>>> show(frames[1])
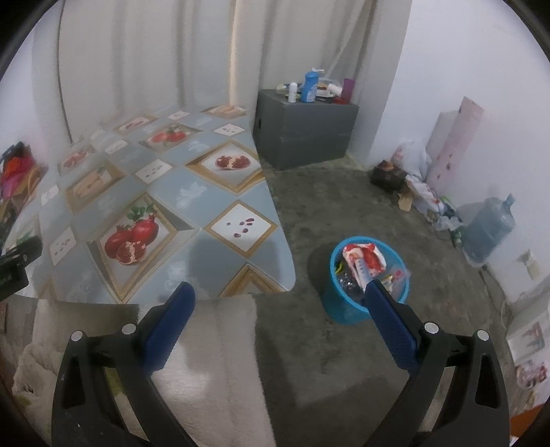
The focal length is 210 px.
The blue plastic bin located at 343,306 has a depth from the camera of 20.7 inches.
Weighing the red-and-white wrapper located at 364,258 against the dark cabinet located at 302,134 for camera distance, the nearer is the red-and-white wrapper.
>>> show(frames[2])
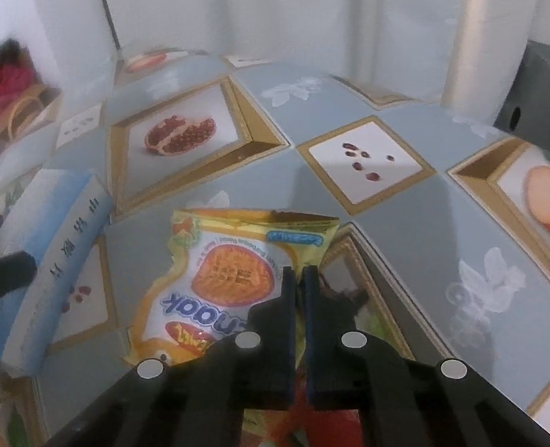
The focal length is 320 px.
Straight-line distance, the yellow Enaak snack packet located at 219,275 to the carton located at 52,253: 4.2 inches.
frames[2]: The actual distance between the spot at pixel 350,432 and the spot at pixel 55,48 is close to 46.8 inches.
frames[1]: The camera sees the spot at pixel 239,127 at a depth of 18.3 inches.
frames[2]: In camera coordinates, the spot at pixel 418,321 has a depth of 5.2 inches.
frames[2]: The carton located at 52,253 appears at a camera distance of 6.0 inches.
